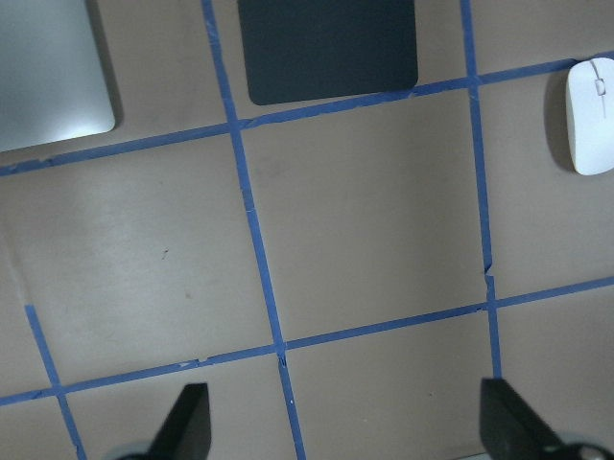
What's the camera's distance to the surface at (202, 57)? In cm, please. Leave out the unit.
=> 41.8
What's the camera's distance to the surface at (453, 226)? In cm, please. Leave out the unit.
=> 47.1
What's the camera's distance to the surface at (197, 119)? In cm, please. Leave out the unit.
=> 43.0
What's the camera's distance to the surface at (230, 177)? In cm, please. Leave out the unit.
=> 44.5
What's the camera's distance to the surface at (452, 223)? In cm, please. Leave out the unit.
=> 47.1
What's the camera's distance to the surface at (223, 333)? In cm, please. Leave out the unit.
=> 48.2
